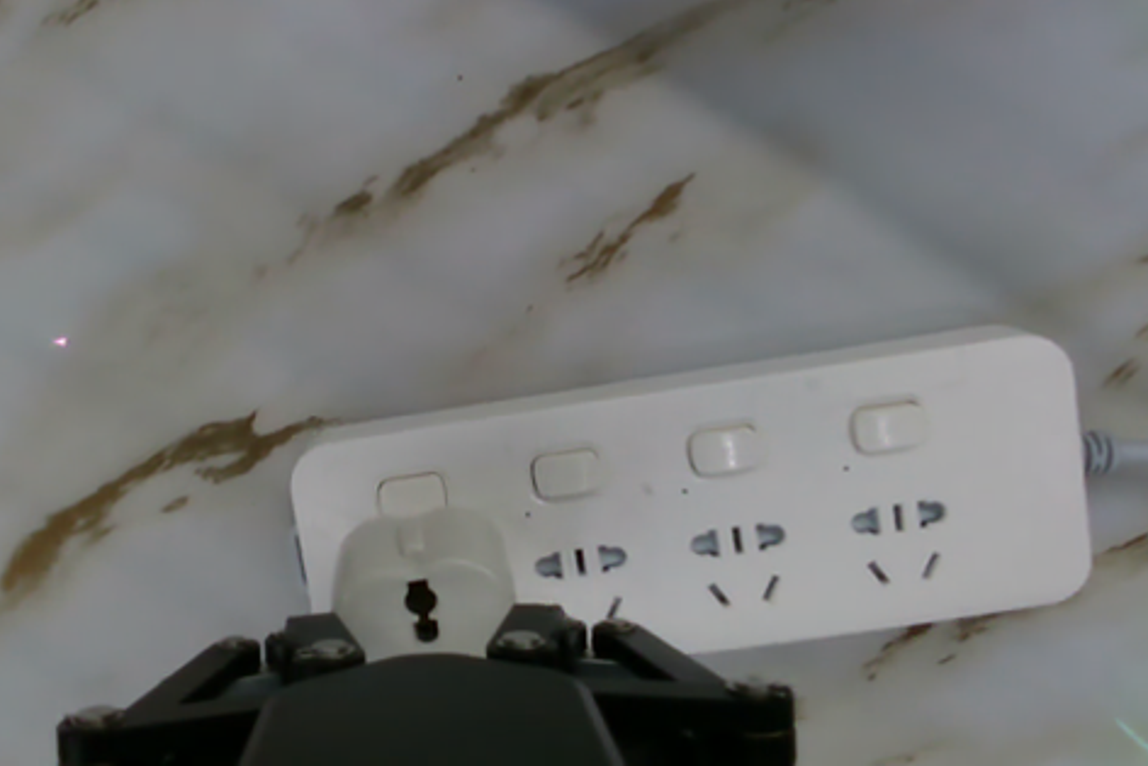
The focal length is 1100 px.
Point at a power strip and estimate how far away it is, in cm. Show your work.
Location: (830, 494)
Edges: (674, 378), (714, 650)
Size in the image = √((714 - 674)² + (650 - 378)²) = 275 px
True size ≈ 7.4 cm
Distance = focal length · true size / size in the image = 1100 · 7.4 / 275 = 29.6 cm
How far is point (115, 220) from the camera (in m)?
0.321
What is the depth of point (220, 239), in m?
0.320
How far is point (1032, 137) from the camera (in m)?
0.308
